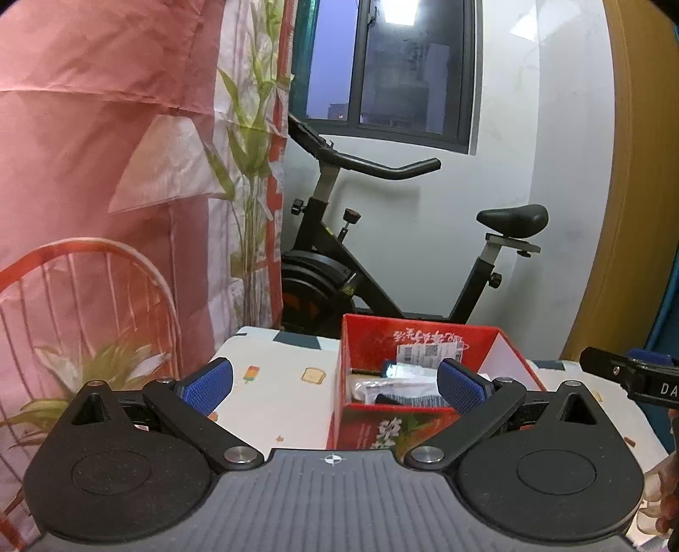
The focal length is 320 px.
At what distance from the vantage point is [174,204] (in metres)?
0.399

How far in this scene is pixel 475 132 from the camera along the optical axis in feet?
3.565

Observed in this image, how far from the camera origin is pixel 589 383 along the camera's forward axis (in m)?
0.567

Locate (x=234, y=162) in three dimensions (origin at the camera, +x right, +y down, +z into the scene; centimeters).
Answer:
(-19.1, -23.7, 55.6)

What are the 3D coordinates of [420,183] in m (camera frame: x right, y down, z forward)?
(0.344, -0.404, 1.178)

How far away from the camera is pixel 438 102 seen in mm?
1172

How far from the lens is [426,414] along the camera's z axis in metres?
0.344

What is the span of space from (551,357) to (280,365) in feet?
2.696

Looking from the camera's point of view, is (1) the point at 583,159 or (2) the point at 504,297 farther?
(2) the point at 504,297

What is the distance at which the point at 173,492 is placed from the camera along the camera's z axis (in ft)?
0.145

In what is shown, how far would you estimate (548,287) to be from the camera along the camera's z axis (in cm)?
91.4

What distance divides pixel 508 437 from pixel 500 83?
54.85 inches

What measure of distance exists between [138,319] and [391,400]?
14.99 inches

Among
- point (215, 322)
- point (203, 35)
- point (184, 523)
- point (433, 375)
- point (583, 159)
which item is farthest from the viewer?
point (583, 159)

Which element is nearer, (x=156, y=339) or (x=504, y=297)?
(x=156, y=339)

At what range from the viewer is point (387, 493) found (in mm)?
49

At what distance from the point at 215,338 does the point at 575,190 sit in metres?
1.101

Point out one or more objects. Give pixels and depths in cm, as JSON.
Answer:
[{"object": "pink curtain", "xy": [85, 170], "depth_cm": 22.7}, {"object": "table", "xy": [272, 382], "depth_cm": 55.3}, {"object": "black exercise bike", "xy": [358, 274], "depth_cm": 105.0}]
